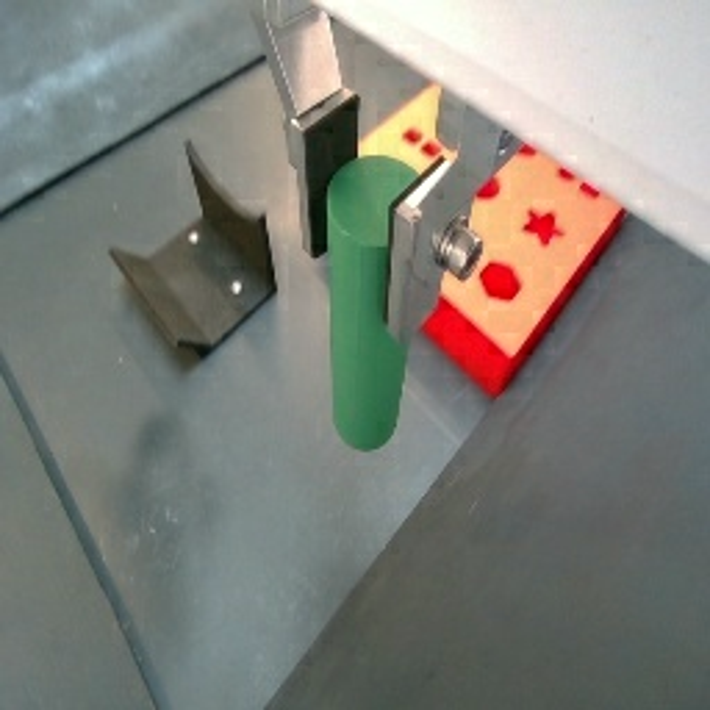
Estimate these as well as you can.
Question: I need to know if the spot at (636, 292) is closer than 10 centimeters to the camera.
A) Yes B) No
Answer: B

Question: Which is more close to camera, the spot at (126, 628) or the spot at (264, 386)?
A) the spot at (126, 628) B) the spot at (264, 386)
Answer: A

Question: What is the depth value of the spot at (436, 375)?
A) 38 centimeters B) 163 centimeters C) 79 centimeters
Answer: A

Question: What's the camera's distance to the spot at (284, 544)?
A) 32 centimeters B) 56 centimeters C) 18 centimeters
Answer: A

